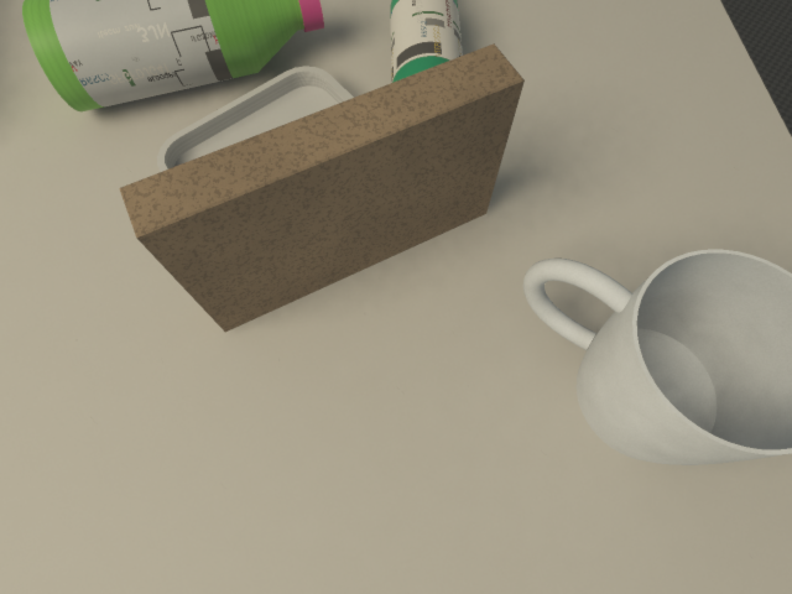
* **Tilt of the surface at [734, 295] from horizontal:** 89°
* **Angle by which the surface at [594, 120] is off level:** 0°
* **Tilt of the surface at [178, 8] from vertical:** 57°
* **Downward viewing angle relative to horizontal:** 66°
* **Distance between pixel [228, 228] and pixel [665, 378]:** 22.2 centimeters
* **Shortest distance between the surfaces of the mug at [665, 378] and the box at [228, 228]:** 5.8 centimeters
